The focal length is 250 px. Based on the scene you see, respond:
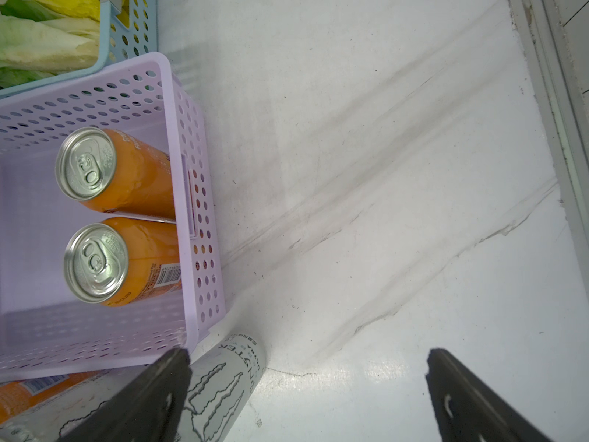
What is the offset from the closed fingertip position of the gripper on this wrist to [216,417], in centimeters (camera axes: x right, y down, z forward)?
(-5.9, 7.4, 7.7)

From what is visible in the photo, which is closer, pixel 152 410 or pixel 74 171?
pixel 152 410

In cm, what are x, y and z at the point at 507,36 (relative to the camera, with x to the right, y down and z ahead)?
(23.0, -18.5, 25.1)

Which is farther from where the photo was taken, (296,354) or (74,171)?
(296,354)

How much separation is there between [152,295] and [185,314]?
35mm

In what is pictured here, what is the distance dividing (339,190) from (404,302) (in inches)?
5.07

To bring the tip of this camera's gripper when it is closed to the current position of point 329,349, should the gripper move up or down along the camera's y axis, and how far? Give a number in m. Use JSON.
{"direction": "down", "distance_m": 0.077}

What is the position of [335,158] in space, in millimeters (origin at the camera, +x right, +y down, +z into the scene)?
(47, -66, 276)

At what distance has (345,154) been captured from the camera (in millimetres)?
274

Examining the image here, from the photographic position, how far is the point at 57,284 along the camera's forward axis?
33.1 centimetres

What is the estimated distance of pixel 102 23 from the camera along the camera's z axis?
24.7 centimetres

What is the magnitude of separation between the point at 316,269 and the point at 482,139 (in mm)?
218

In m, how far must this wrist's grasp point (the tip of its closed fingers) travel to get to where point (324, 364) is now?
0.19

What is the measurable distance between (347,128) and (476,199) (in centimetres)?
15.3

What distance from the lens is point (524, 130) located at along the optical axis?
0.790 ft

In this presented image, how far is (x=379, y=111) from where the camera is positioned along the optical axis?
10.65 inches

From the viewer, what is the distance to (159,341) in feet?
0.81

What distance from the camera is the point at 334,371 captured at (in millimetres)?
258

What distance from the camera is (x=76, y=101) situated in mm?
276

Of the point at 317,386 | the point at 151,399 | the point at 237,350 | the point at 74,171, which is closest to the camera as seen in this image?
the point at 151,399

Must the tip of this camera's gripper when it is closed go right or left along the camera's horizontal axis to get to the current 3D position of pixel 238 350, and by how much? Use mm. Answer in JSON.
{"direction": "left", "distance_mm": 59}

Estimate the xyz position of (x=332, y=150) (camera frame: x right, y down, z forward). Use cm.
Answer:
(4.4, -7.4, 27.7)

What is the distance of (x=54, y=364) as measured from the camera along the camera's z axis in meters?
0.24

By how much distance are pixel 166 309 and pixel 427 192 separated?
1.048 ft

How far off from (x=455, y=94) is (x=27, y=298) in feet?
1.86

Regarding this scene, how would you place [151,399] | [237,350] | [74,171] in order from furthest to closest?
[237,350] → [74,171] → [151,399]
